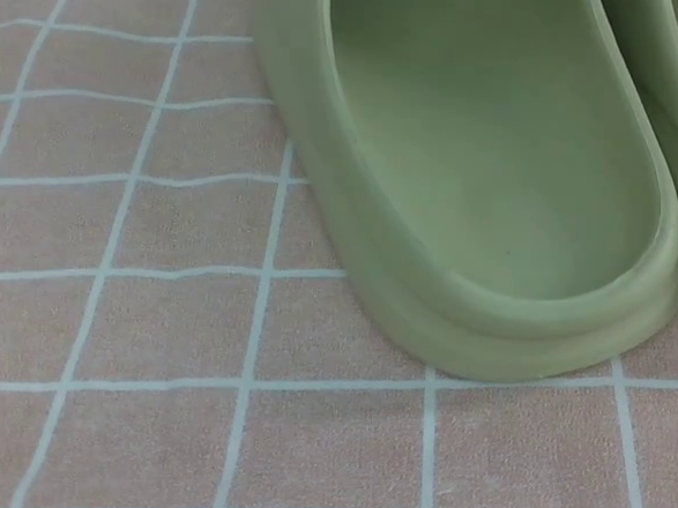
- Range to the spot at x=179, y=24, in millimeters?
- 403 millimeters
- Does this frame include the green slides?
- yes
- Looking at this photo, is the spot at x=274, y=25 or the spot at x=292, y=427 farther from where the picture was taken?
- the spot at x=274, y=25
